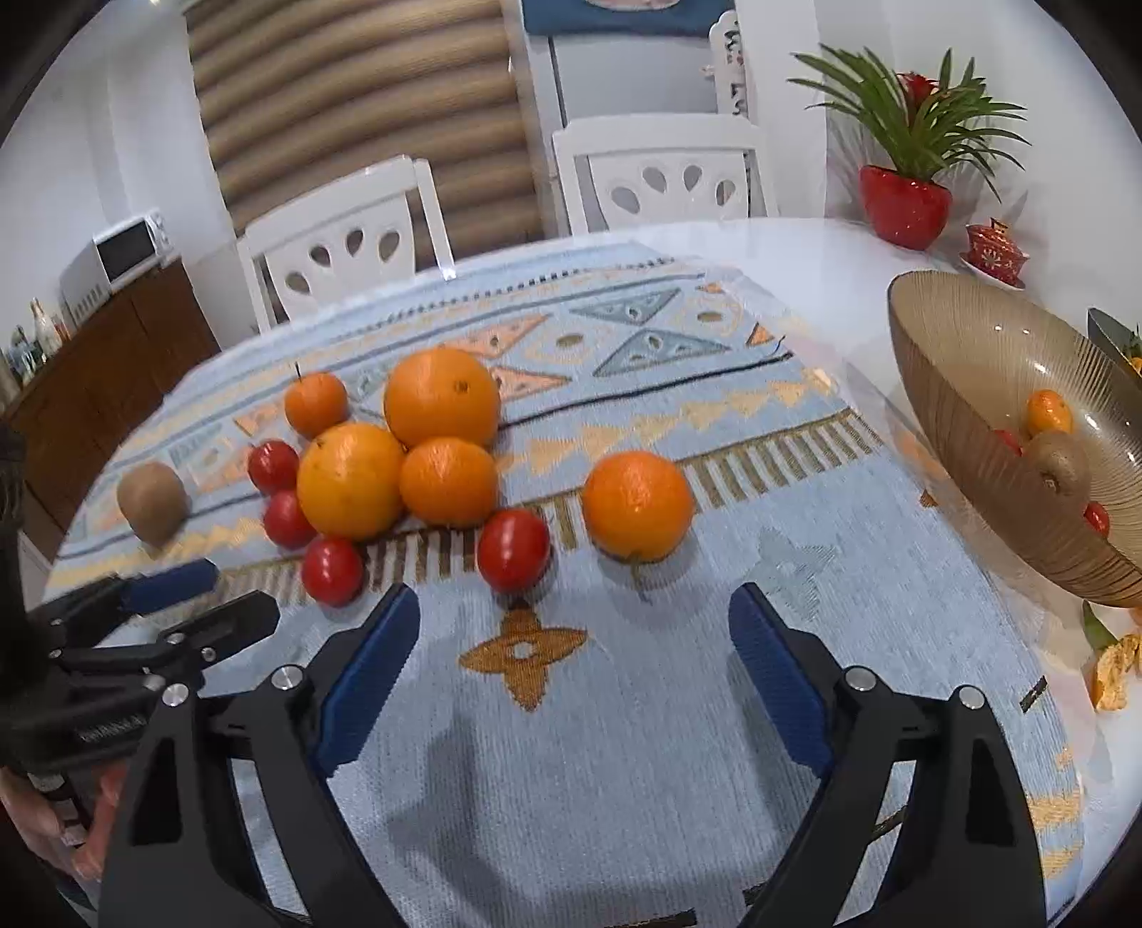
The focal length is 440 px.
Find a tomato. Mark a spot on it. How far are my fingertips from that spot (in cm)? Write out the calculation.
Where the fingertips would meet: at (574, 593), depth ≈ 12.9 cm
Tomato: at (513, 549), depth ≈ 15.1 cm
Forward = object depth - fingertip depth = 15.1 - 12.9 = 2.2 cm
Right of the fingertips ≈ -2.1 cm
Down from the fingertips ≈ -1.0 cm
Straight-line distance = √(forward² + right² + down²) = √(2.2² + (-2.1)² + (-1.0)²) = 3.2 cm
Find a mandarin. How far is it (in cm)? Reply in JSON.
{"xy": [437, 394], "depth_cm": 18.9}
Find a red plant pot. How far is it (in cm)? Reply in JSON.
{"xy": [906, 210], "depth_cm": 40.3}
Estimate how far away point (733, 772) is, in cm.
10.3
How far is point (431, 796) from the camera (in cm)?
10.9
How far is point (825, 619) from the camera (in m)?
0.131
